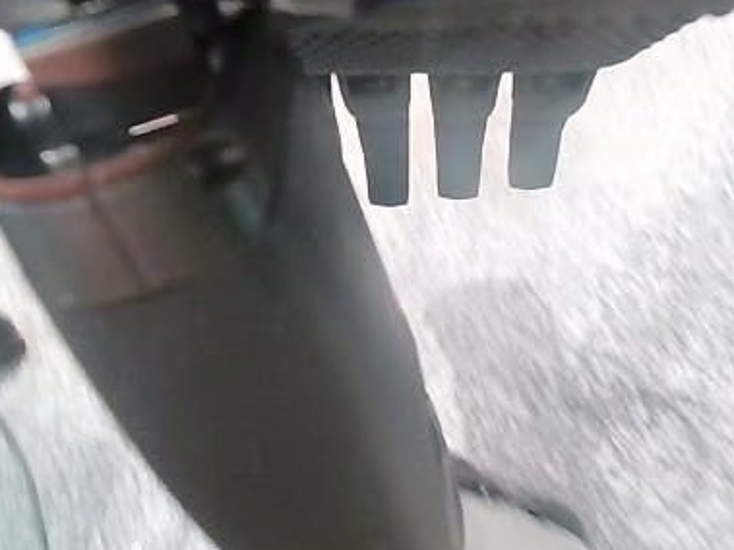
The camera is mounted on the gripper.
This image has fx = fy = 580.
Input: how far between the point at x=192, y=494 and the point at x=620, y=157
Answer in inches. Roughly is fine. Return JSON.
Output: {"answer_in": 20}
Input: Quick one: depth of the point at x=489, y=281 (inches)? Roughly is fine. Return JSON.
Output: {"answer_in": 20}
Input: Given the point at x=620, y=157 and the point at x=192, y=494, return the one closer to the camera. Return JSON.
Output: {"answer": "point at x=192, y=494"}
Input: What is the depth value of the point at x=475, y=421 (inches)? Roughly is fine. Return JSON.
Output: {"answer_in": 19}
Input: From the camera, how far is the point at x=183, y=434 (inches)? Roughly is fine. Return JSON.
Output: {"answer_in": 3}
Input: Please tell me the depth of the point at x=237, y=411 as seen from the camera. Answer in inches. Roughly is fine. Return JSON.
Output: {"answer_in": 3}
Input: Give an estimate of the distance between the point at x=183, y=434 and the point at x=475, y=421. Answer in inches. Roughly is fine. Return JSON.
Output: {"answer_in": 17}
